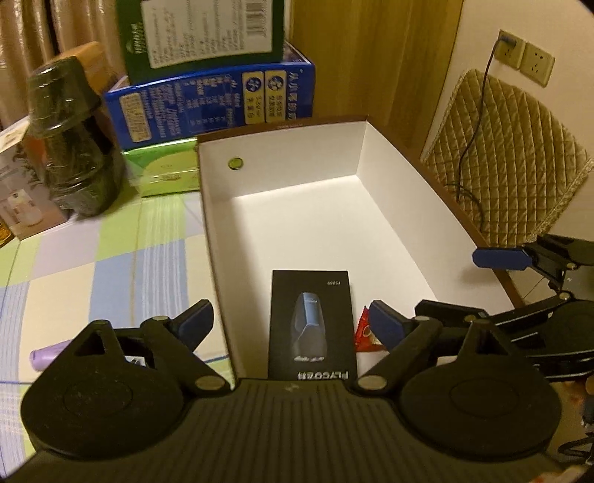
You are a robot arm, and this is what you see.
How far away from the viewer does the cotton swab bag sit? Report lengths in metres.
No cotton swab bag in view, so I can't say.
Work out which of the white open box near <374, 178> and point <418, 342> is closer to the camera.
Point <418, 342> is closest.
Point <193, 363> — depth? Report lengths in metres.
It's roughly 0.069 metres from the lens.
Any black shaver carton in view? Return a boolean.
True
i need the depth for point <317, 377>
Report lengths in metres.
Depth: 0.214 metres.
